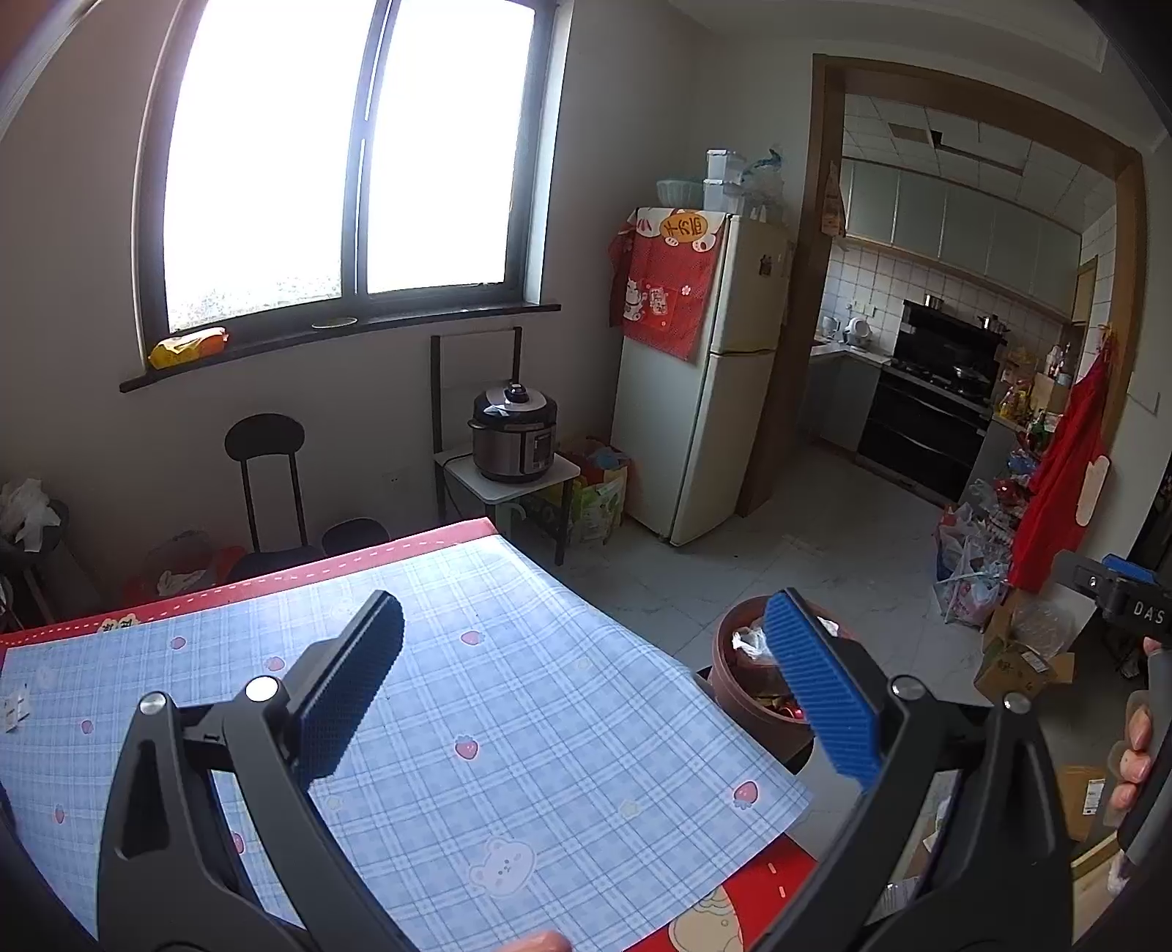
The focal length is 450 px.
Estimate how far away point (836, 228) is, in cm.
152.0
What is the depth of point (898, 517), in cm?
233.4
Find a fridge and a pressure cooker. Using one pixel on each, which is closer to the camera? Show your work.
Fridge: at (685, 418), depth ≈ 168.2 cm
Pressure cooker: at (514, 421), depth ≈ 132.4 cm
Compare the depths: 132.4 < 168.2
Closer: pressure cooker
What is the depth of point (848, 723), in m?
0.067
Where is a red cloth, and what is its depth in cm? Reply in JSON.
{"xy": [669, 249], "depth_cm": 151.6}
